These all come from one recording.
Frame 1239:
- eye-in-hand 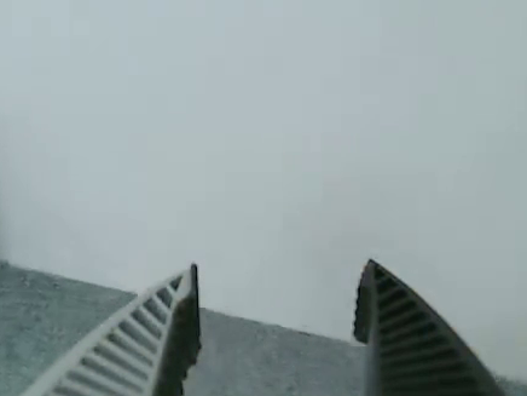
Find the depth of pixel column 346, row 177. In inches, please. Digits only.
18.2
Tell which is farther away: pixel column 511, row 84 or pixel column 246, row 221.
pixel column 246, row 221
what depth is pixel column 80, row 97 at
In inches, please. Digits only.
17.6
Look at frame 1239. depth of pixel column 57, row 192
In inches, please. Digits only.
19.8
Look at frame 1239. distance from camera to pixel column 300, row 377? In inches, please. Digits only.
20.4
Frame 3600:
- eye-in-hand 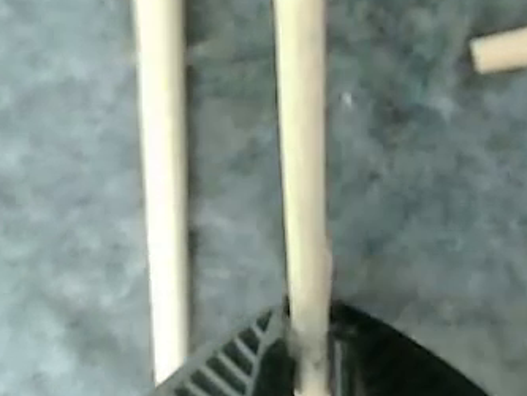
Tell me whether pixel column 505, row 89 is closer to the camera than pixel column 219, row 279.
Yes.
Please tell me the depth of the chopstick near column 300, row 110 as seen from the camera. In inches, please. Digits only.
4.1
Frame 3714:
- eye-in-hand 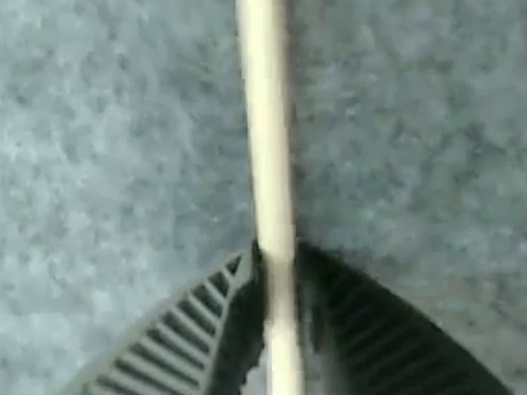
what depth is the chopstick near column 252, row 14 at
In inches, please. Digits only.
4.1
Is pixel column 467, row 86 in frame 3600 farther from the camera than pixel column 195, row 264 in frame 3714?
No.
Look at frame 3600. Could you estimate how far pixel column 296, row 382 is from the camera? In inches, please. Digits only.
4.8
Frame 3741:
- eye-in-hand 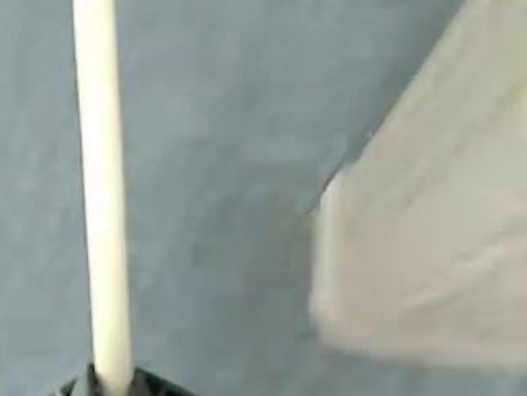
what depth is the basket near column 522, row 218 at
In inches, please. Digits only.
7.0
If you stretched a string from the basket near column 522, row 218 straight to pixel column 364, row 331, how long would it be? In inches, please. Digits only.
4.7
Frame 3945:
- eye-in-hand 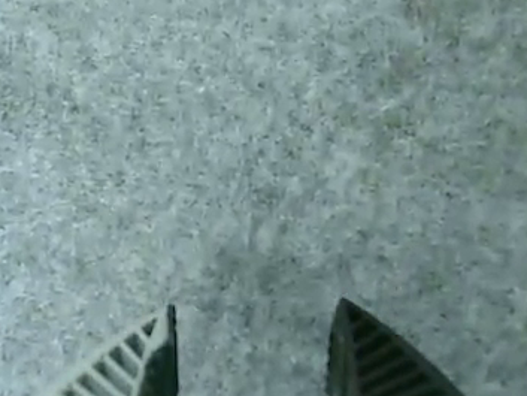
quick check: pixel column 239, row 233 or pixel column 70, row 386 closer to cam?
pixel column 70, row 386
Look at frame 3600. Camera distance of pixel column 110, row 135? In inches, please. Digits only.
4.5
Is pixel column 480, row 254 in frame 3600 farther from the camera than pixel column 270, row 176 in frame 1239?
No.
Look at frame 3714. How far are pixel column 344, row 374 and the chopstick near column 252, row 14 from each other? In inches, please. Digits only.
2.2
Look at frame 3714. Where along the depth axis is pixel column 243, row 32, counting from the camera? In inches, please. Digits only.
4.3
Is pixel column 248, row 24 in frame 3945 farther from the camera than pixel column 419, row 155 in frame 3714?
Yes.
